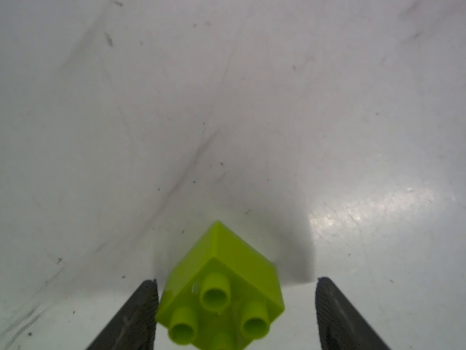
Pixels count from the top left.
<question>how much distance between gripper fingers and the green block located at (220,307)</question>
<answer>2.7 cm.</answer>
